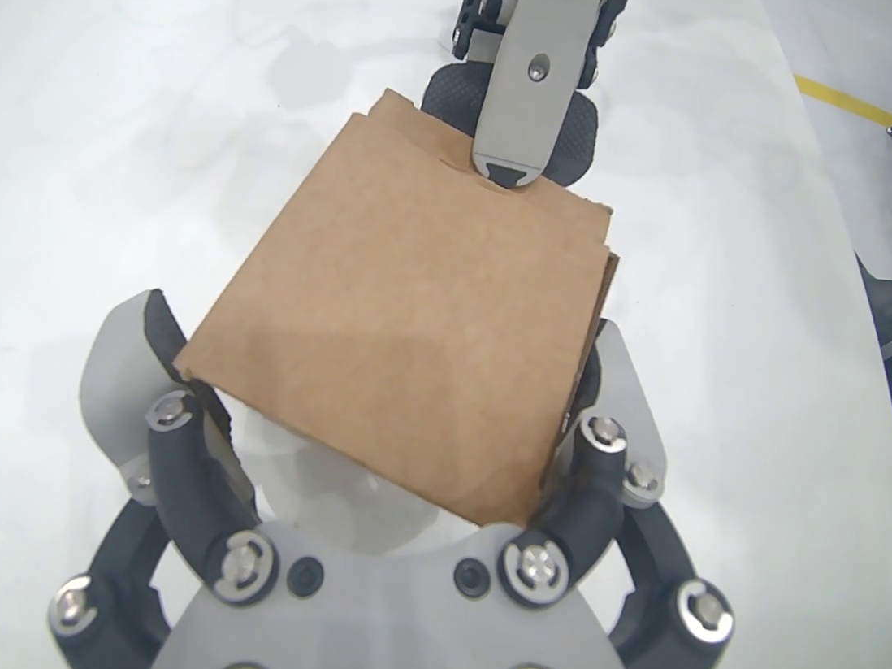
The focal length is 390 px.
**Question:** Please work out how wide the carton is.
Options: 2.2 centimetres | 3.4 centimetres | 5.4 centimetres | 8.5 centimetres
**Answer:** 8.5 centimetres

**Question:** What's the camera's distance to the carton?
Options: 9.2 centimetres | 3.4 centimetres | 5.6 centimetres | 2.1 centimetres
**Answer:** 9.2 centimetres

